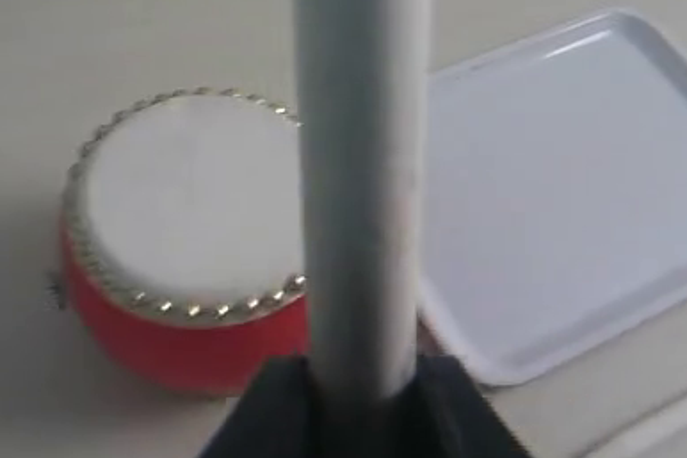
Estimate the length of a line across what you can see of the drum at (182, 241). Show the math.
Actual size ≈ 13.7 cm
Edges: (175, 92), (189, 390)
Size in pixels = √((189 - 175)² + (390 - 92)²) = 298 px
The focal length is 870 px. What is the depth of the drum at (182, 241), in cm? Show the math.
Depth = focal length · actual size / size in pixels = 870 · 13.7 / 298 = 40.0 cm
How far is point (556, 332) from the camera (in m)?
0.475
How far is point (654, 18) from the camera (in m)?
0.614
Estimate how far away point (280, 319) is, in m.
0.371
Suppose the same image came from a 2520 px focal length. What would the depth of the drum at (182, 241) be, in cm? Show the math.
Depth = focal length · actual size / size in pixels = 2520 · 13.7 / 298 = 115.9 cm
